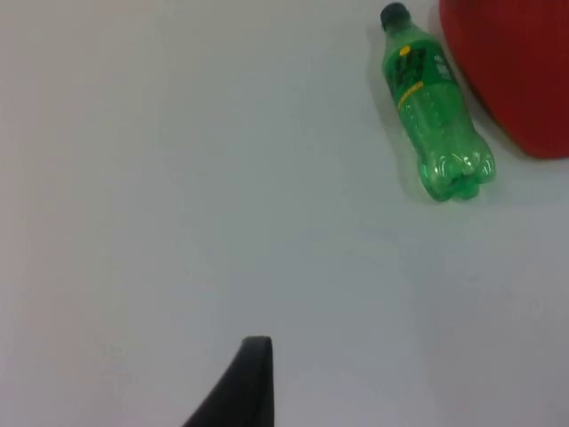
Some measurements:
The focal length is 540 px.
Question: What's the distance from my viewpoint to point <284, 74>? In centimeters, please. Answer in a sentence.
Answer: The range from the camera to point <284, 74> is 58 cm.

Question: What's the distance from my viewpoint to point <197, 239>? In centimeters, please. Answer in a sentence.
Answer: The range from the camera to point <197, 239> is 47 cm.

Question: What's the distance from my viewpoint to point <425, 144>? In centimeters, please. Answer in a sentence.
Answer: The range from the camera to point <425, 144> is 49 cm.

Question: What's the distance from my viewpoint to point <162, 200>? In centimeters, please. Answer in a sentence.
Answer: The range from the camera to point <162, 200> is 49 cm.

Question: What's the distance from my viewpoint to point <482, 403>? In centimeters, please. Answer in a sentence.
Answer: The range from the camera to point <482, 403> is 40 cm.

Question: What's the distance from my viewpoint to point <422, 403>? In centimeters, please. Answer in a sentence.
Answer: The range from the camera to point <422, 403> is 40 cm.

